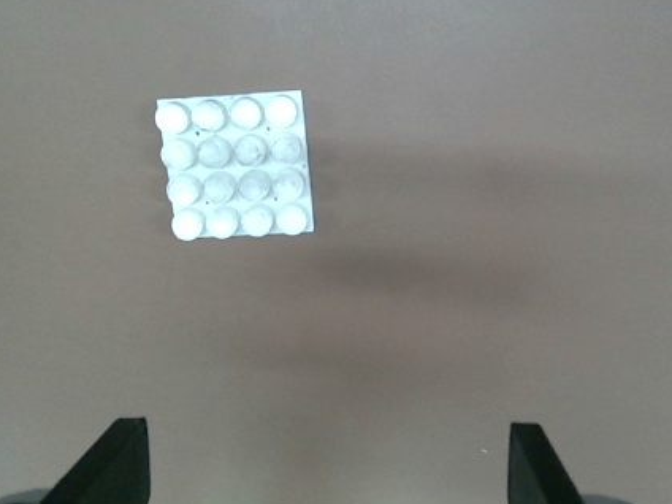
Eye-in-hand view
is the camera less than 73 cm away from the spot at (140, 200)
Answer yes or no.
Yes

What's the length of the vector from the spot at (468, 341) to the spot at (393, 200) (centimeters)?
15.7 cm

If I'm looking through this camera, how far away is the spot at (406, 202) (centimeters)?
55.3 cm

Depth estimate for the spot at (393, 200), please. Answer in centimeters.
55.4 cm

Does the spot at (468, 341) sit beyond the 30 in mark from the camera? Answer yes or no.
No

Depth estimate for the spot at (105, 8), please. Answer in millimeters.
526 mm

